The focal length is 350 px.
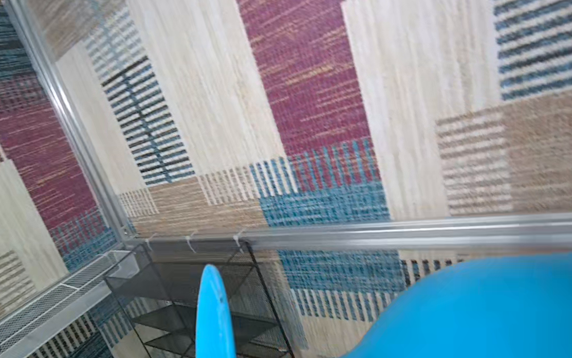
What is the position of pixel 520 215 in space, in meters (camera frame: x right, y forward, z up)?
(0.258, 0.433, -0.042)

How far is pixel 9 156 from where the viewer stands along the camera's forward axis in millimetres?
641

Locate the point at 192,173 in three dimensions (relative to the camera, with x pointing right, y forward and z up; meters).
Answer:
(-0.186, 0.665, 0.010)

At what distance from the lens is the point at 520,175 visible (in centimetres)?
45.2

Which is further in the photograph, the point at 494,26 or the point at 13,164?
the point at 13,164

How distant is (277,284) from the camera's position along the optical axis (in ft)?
2.256

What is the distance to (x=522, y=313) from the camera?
130 millimetres

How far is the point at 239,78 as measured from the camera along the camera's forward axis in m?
0.544

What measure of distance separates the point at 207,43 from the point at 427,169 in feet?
1.176

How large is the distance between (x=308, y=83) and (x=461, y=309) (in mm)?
408

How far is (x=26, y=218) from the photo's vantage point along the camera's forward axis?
0.651 meters

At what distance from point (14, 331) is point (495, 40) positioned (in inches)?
32.70

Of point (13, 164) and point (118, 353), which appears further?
point (118, 353)

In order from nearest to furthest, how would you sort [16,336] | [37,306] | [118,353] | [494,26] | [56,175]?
1. [494,26]
2. [16,336]
3. [37,306]
4. [56,175]
5. [118,353]

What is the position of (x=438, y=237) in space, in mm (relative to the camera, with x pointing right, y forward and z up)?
(190, 475, -73)

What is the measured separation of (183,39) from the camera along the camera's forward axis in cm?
55.6

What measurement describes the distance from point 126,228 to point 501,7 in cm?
79.1

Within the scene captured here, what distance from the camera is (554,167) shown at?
437 millimetres

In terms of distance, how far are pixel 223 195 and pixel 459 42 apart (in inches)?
16.30

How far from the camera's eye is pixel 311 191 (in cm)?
57.2

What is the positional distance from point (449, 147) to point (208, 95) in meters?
0.359

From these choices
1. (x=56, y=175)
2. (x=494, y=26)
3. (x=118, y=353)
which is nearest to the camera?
(x=494, y=26)

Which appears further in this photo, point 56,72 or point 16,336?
point 56,72
